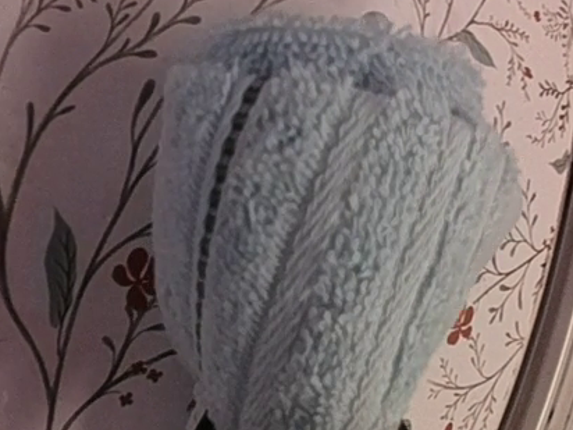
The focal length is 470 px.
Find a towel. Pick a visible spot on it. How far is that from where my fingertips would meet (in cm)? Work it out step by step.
Where the fingertips would meet: pixel (300, 410), depth ≈ 9.4 cm
Towel: pixel (330, 247), depth ≈ 5.9 cm
Ahead = object depth - fingertip depth = 5.9 - 9.4 = -3.5 cm
Right of the fingertips ≈ 0.4 cm
Down from the fingertips ≈ -4.2 cm
Straight-line distance = √(ahead² + right² + down²) = √((-3.5)² + 0.4² + (-4.2)²) = 5.5 cm
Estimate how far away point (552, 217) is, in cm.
23.0
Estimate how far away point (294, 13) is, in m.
0.150
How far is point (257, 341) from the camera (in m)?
0.061
